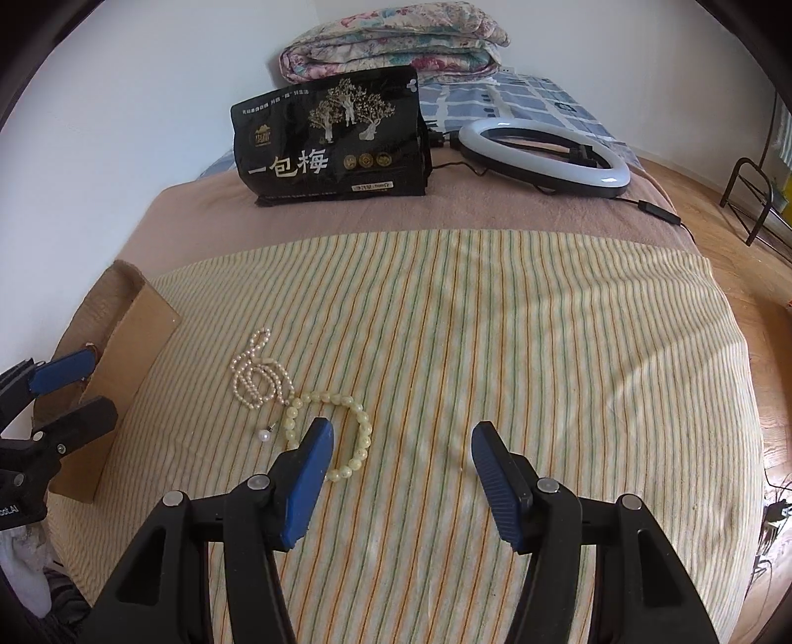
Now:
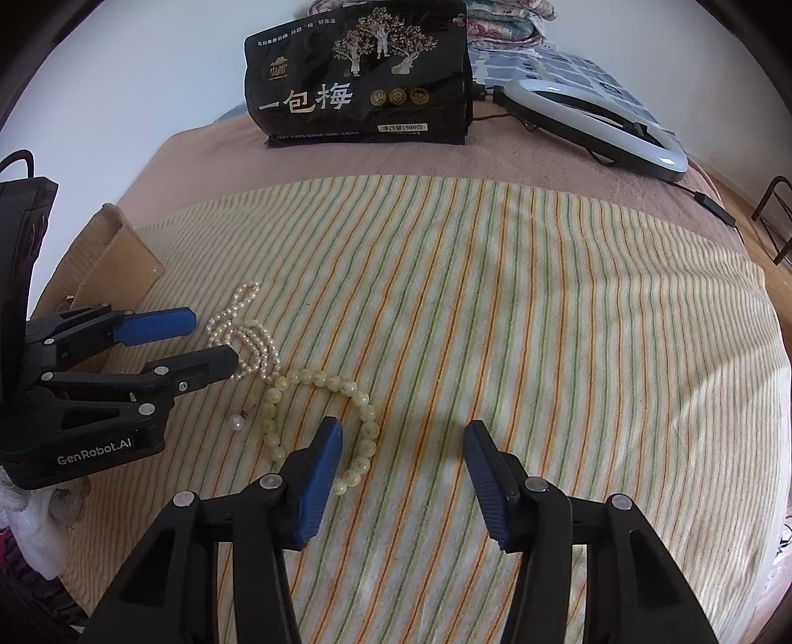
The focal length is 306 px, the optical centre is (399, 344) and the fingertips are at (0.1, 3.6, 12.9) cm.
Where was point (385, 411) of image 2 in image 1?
[374, 415]
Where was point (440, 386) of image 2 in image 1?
[412, 393]
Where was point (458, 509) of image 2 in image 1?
[434, 479]
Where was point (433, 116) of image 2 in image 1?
[397, 174]
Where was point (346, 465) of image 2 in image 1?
[349, 456]
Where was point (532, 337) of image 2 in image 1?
[479, 351]
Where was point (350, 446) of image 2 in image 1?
[351, 442]
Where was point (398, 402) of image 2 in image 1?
[383, 407]
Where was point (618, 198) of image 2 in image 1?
[558, 225]
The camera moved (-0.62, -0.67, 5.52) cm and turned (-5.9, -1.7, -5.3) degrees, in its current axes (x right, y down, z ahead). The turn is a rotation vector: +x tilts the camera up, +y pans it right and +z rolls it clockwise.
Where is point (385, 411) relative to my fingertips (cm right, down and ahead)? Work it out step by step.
In image 1: (374, 415)
Lens distortion: small
Without the rotation = (374, 415) rotated by (5.9, 1.7, 5.3) degrees = (379, 380)
Disparity in y = 380 - 411 = -31 px
Pixels from centre = 380 - 344 = 36 px
Depth = (focal length × move down - pixels from centre × move ahead) / disparity = (306 × (-0.67) - 36 × 5.52) / (-31) = (-205.02 - 198.72) / (-31) = -403.74 / (-31) = 13.0 cm
Right of the camera = (x - centre x) × depth / focal length = (385 - 399) × 13.0 / 306 = -0.6 cm
Down from the camera = (y - centre y) × depth / focal length = (411 - 344) × 13.0 / 306 = 2.8 cm
Offset = (right, down, depth) - fingertips = (-0.6, 2.8, 13.0) - (0.1, 3.6, 12.9) = (-0.7, -0.8, 0.1) cm
Is that point where the fingertips would close? yes
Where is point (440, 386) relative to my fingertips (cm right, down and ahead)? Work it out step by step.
In image 1: (412, 393)
Lens distortion: small
Without the rotation = (412, 393) rotated by (5.9, 1.7, 5.3) degrees = (418, 363)
Disparity in y = 363 - 386 = -23 px
Pixels from centre = 363 - 344 = 19 px
Depth = (focal length × move down - pixels from centre × move ahead) / disparity = (306 × (-0.67) - 19 × 5.52) / (-23) = (-205.02 - 104.88) / (-23) = -309.9 / (-23) = 13.5 cm
Right of the camera = (x - centre x) × depth / focal length = (440 - 399) × 13.5 / 306 = 1.8 cm
Down from the camera = (y - centre y) × depth / focal length = (386 - 344) × 13.5 / 306 = 1.9 cm
Offset = (right, down, depth) - fingertips = (1.8, 1.9, 13.5) - (0.1, 3.6, 12.9) = (1.7, -1.7, 0.6) cm
Is that point where the fingertips would close? maybe
